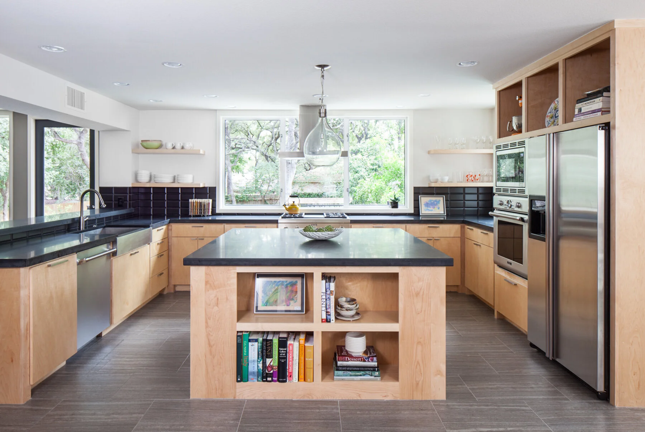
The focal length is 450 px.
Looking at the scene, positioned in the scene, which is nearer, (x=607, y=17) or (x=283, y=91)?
(x=607, y=17)

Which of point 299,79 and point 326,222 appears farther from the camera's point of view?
point 326,222

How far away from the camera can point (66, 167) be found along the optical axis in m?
6.00

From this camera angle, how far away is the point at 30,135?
5.86 meters

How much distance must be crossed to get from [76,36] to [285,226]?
309cm

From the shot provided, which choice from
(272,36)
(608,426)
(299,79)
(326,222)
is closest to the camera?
(608,426)

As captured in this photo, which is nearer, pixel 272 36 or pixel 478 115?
pixel 272 36

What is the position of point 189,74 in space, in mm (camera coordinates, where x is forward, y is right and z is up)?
(4250, -1253, 1334)

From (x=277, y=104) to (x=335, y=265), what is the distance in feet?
12.2

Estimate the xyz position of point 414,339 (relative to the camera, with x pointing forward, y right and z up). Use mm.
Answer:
(2736, 559, -748)

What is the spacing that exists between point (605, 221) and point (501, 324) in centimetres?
188

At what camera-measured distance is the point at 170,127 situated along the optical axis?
6.30 meters

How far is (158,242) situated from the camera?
531 centimetres

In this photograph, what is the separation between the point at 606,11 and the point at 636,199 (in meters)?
1.14

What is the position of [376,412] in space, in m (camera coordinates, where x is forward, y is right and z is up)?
(2.58, 0.31, -1.12)

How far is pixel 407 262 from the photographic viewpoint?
8.76ft

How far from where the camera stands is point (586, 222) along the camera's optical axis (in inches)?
113

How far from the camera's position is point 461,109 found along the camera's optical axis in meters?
6.23

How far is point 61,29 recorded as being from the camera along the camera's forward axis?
3.03 m

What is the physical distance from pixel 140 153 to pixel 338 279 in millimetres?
4240

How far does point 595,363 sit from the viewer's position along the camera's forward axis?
280 centimetres

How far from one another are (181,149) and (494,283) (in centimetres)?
430

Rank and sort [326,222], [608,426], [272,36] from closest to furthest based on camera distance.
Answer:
1. [608,426]
2. [272,36]
3. [326,222]
